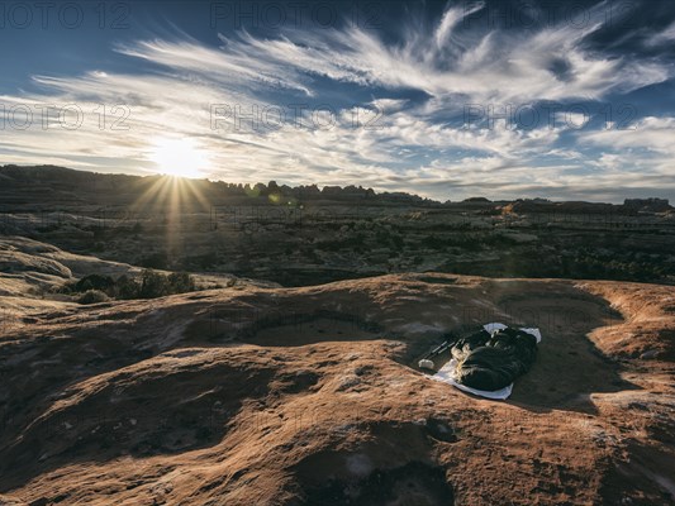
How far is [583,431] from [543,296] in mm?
7341

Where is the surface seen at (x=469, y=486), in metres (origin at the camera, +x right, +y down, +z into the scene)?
(1.20, 2.13, 3.74)

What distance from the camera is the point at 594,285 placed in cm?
1178

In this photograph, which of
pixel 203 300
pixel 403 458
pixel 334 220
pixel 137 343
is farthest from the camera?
pixel 334 220

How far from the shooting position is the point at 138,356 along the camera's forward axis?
8008mm

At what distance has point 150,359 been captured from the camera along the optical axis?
24.5 feet

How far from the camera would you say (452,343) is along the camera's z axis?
25.6ft

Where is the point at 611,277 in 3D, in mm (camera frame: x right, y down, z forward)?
(18065, 1637, 27095)

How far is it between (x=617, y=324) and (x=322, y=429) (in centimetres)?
800

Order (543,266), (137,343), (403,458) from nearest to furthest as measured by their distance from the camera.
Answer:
(403,458) < (137,343) < (543,266)

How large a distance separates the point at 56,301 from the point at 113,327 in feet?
24.5

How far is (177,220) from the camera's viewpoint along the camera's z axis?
53.2 metres

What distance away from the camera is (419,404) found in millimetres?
5031

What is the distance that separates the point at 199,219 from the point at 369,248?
29656 millimetres

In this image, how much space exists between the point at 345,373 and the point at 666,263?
1588 inches

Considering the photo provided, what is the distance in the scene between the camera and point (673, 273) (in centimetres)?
3066

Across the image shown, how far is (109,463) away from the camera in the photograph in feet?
15.9

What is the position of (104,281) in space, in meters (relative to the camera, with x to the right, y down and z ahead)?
(-11.04, 1.35, 19.24)

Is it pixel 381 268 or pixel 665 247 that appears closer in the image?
pixel 381 268

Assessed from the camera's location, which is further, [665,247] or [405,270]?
[665,247]

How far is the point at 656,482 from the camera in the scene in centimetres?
387

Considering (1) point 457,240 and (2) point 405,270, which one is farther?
(1) point 457,240

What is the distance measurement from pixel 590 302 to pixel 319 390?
27.9 feet
